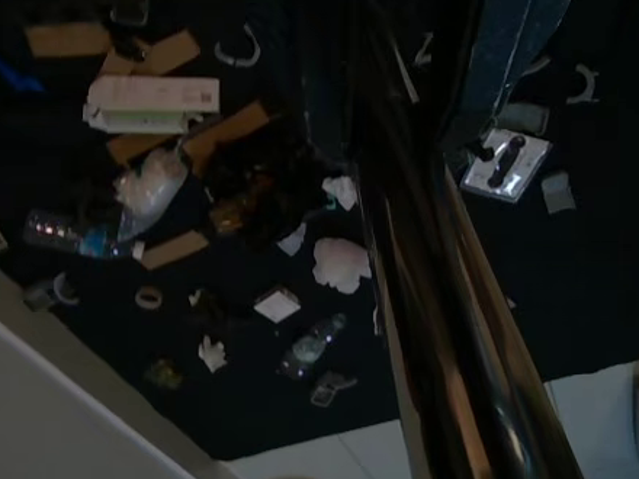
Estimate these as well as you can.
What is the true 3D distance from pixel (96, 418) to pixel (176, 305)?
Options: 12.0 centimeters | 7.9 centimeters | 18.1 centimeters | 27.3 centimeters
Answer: 27.3 centimeters
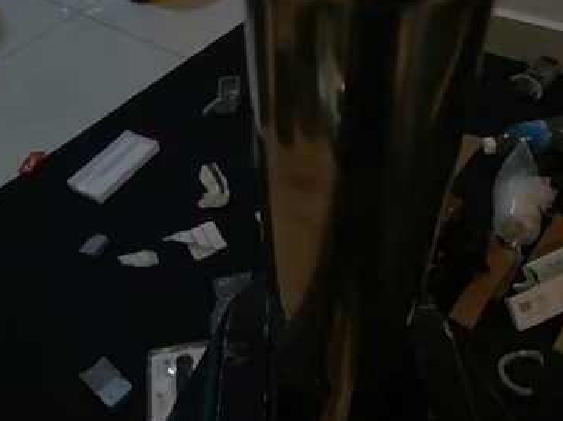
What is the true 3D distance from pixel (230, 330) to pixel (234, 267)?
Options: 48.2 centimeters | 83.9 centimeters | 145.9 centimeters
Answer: 83.9 centimeters
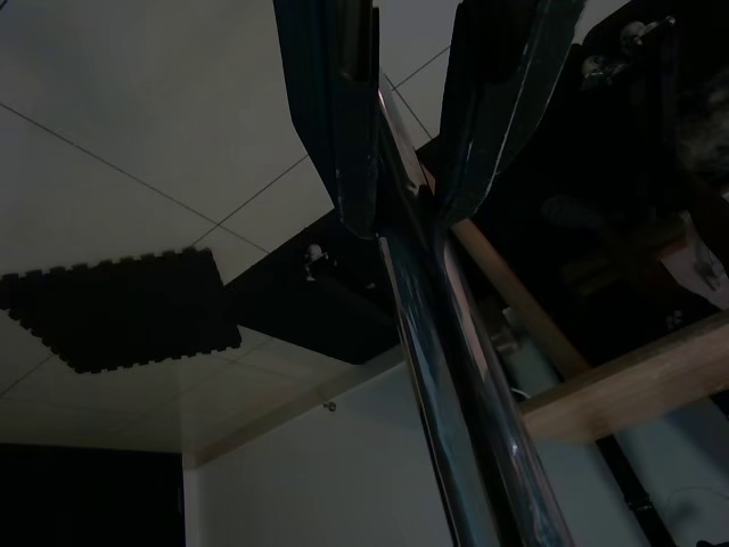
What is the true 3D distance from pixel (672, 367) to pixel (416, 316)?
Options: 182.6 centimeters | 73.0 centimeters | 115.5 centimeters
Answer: 73.0 centimeters
